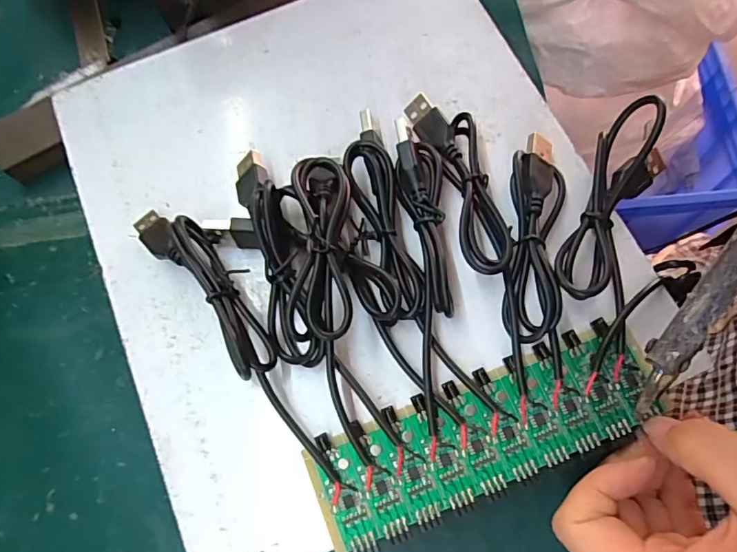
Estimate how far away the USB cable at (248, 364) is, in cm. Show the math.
Edge pixels: (143, 216), (341, 488)
Actual size ≈ 13.7 cm
Apparent size = √((341 − 143)² + (488 − 216)²) = 336 px
Focal length ≈ 500 px
Depth = focal length × actual size ÷ apparent size = 500 × 13.7 ÷ 336 = 20.4 cm
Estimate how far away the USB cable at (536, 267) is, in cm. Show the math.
Edge pixels: (532, 134), (524, 406)
Actual size ≈ 11.5 cm
Apparent size = √((532 − 524)² + (406 − 134)²) = 272 px
Depth = focal length × actual size ÷ apparent size = 500 × 11.5 ÷ 272 = 21.1 cm
